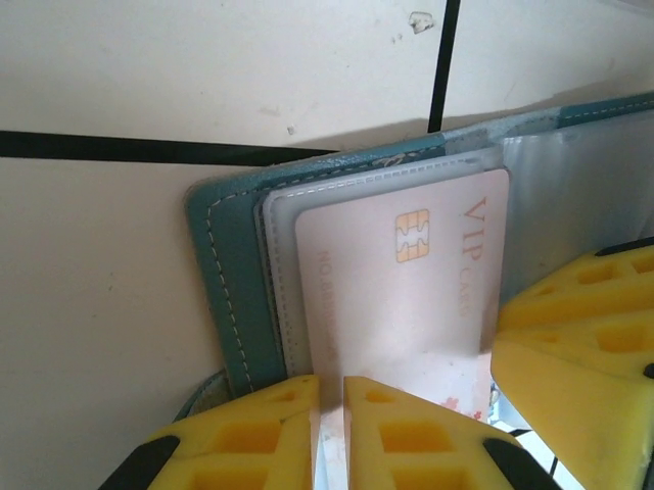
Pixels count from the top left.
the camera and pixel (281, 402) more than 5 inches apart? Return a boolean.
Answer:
False
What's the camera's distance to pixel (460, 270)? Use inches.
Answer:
~3.8 inches
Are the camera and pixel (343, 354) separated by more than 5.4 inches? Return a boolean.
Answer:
False
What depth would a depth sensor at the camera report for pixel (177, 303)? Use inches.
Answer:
~3.1 inches
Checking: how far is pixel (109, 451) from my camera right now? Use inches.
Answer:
~3.2 inches
